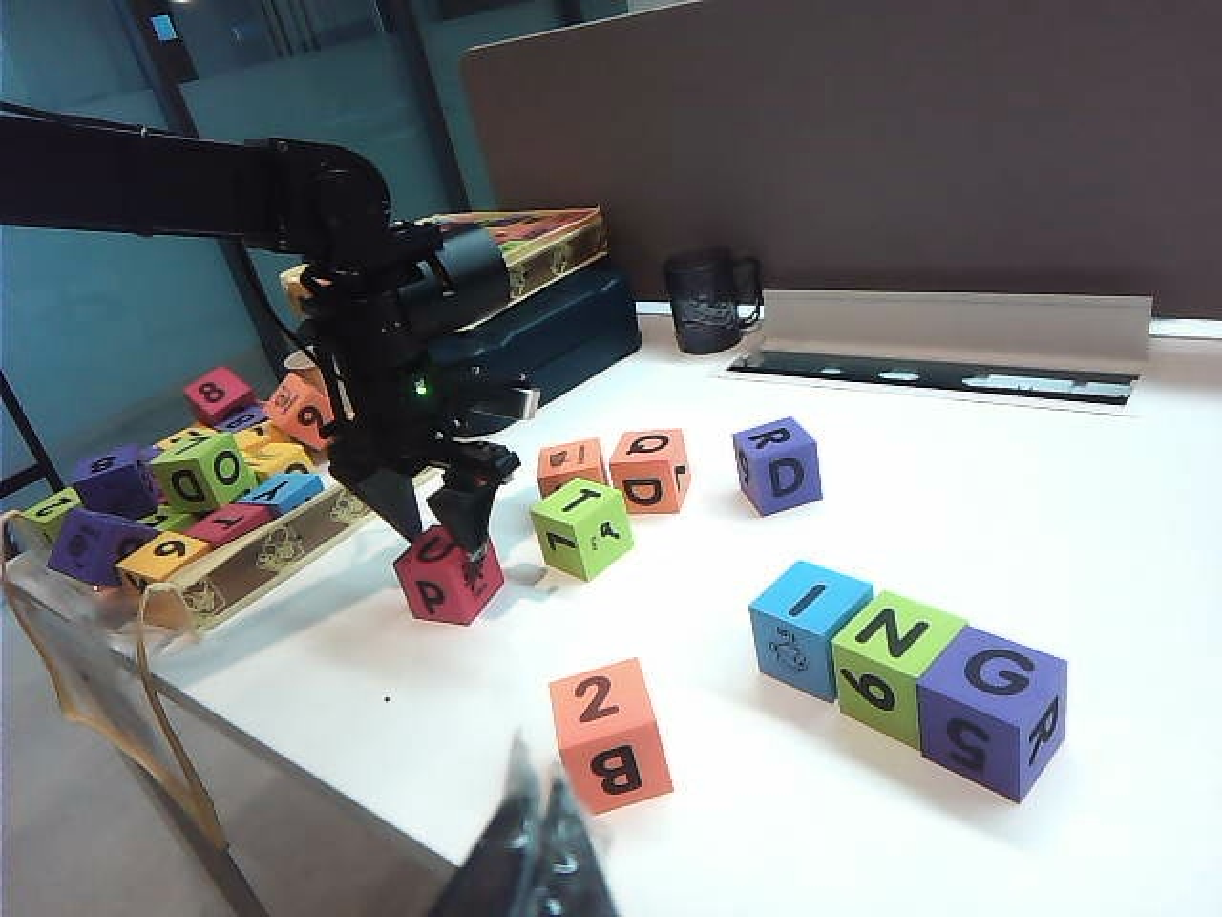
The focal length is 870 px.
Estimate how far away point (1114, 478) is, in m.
0.607
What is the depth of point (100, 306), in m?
2.779
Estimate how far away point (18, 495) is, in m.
2.525
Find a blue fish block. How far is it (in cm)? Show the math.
Location: (806, 623)
Edge pixels: (781, 681), (823, 568)
Apparent size = sqrt((823 - 781)^2 + (681 - 568)^2) = 121 px
Real size: about 6.8 cm
Distance from the camera = focal length * real size / apparent size = 870 * 6.8 / 121 = 48.9 cm
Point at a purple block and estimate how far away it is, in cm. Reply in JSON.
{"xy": [991, 709], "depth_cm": 39.3}
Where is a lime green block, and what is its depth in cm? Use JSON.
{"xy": [898, 661], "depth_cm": 42.9}
